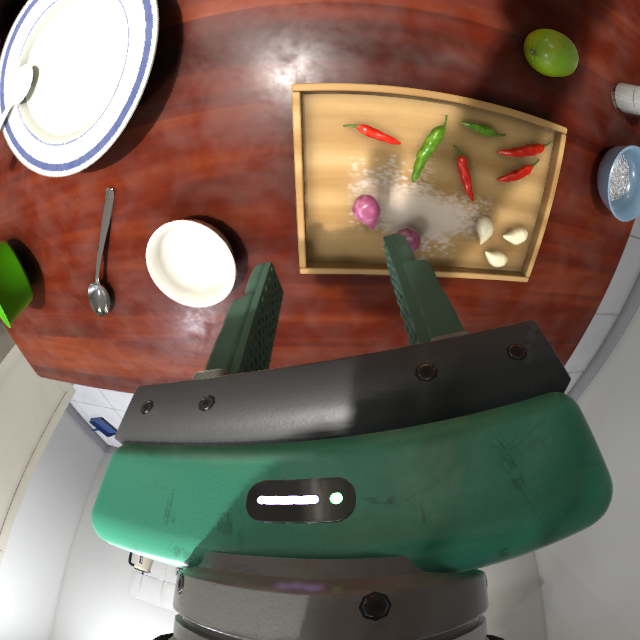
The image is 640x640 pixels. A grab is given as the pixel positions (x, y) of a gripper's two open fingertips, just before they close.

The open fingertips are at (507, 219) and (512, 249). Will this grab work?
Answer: Yes

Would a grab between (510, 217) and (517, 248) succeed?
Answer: Yes

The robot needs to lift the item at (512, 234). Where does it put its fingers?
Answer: [[510, 218], [514, 248]]

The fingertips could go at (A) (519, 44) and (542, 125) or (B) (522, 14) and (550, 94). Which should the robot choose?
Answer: B

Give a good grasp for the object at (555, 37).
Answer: [[531, 20], [554, 87]]

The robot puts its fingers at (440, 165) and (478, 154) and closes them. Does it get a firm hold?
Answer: Yes

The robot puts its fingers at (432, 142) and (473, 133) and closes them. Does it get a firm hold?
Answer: No

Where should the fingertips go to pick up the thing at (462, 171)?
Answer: [[447, 177], [477, 168]]

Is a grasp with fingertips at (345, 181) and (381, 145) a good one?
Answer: No

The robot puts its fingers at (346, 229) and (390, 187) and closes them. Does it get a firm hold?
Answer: Yes

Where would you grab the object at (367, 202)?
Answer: [[351, 225], [385, 191]]

